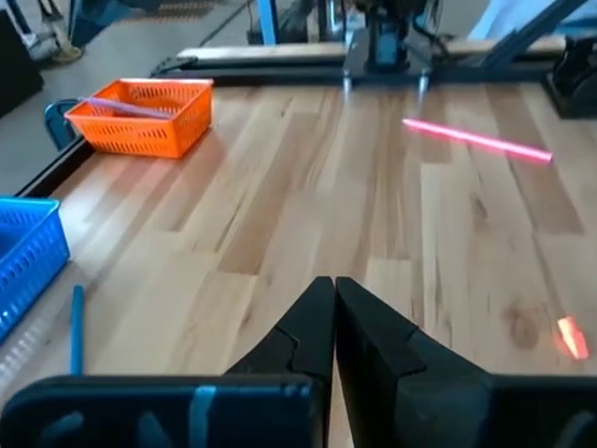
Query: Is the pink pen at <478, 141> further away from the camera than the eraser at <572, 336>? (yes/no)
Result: yes
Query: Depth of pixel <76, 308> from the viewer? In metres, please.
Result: 0.327 metres
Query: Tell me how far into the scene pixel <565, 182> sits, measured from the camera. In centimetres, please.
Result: 38.5 centimetres
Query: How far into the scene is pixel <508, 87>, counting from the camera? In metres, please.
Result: 0.545 metres
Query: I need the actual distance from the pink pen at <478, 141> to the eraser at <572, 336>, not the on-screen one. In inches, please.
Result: 10.2 inches
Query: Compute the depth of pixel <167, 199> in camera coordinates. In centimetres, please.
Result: 43.4 centimetres
